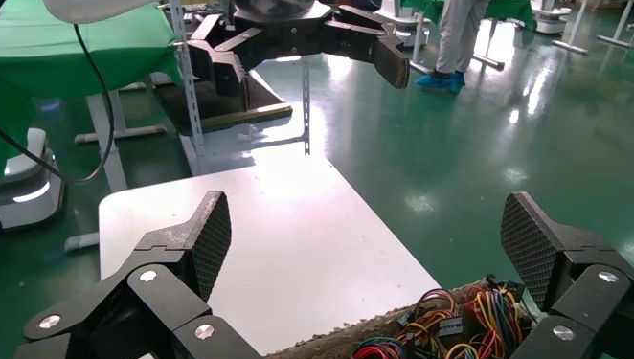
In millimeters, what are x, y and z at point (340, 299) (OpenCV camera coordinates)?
(42, 210, 732)

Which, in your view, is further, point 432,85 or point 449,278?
point 432,85

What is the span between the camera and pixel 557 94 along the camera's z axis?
3163 mm

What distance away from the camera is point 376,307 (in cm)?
71.7

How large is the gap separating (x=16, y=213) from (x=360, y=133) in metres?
1.814

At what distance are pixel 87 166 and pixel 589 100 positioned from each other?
11.266 feet

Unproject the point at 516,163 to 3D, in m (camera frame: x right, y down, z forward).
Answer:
(1.145, -0.093, 2.333)

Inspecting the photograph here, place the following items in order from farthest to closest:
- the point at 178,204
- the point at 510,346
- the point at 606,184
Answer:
the point at 606,184
the point at 178,204
the point at 510,346

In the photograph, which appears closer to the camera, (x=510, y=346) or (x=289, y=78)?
(x=510, y=346)

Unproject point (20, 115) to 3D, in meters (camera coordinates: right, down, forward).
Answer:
(-0.922, -0.200, 1.336)

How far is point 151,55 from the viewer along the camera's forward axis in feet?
4.170

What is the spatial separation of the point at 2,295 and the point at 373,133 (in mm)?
1993

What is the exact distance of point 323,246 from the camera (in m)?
0.842

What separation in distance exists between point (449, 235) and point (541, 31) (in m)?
3.873

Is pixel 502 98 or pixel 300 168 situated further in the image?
pixel 502 98

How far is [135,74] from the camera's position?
1284mm

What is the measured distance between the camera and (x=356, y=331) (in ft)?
1.265

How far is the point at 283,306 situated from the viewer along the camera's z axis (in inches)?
28.38

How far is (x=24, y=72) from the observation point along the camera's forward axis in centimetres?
119.7

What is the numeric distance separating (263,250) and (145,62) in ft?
2.553

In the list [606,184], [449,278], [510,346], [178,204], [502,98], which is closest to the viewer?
[510,346]

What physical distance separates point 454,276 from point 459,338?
139.1 centimetres

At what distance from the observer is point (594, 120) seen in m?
2.782
